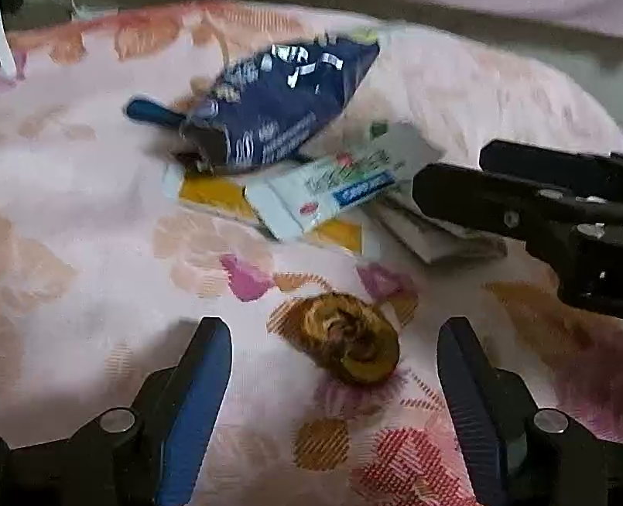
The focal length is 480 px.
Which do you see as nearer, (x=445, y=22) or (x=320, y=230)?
(x=320, y=230)

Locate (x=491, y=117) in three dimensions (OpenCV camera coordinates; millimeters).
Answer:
(107, -79, 259)

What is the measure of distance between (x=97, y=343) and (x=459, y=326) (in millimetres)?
89

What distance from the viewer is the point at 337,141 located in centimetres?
20.6

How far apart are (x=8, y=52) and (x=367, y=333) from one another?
0.657 ft

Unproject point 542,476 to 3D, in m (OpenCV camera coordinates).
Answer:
(0.038, 0.038, 0.066)

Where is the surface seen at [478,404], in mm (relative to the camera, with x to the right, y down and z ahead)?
(32, 30, 85)

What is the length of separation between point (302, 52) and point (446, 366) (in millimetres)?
139

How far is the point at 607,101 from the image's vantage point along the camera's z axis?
1.27m

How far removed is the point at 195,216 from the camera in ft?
0.47

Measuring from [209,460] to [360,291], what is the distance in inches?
2.67

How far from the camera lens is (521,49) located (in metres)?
1.12

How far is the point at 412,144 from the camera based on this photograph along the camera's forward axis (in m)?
0.19

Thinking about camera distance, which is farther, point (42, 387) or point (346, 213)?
point (346, 213)

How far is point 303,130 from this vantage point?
18.1cm

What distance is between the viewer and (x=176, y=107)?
182mm

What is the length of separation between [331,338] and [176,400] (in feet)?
0.18

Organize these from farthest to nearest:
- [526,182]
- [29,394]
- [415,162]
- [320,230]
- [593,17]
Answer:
[593,17], [415,162], [320,230], [526,182], [29,394]

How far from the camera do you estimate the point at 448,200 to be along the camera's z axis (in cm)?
14.9

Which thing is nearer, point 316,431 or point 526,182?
point 316,431

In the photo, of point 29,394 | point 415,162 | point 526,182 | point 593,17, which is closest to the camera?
point 29,394

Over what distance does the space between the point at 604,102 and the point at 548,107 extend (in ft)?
4.32

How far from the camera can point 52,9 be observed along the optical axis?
0.93m
